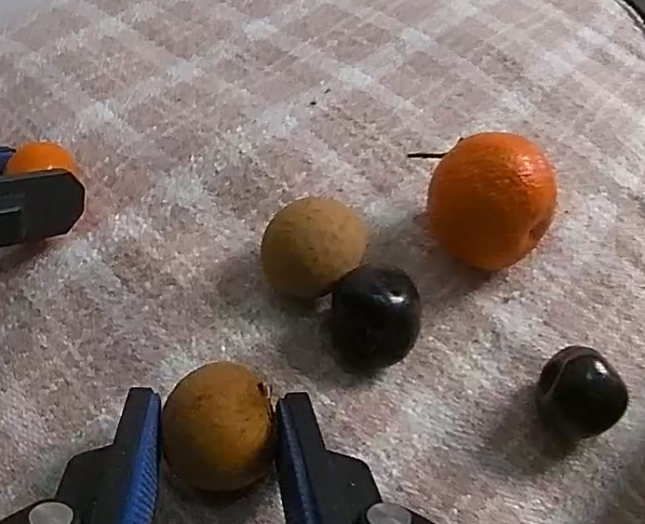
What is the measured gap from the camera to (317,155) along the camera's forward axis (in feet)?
0.59

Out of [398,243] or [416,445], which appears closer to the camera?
[416,445]

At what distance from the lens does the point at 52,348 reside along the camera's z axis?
0.452 ft

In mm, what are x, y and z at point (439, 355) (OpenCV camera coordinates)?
(31, 24, 147)

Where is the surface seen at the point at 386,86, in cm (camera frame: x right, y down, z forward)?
(2.5, -6.3, 20.2)

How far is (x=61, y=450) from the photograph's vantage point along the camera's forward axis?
12.3 cm

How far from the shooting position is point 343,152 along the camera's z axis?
182 mm

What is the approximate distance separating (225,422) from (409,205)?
0.09 meters

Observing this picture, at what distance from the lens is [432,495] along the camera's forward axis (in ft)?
0.41

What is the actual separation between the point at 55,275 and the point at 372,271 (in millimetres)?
88

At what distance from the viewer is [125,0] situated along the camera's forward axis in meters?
0.23

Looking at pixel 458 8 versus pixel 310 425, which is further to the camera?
pixel 458 8

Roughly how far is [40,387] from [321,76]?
0.14m

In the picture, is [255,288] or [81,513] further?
[255,288]

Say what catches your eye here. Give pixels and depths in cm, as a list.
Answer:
- brown round fruit (220, 425): 10.8 cm
- dark plum (376, 315): 13.4 cm
- stemmed orange (492, 199): 14.3 cm

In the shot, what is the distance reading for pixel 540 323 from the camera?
0.506 feet

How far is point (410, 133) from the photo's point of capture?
18.9 cm

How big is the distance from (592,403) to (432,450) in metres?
0.04
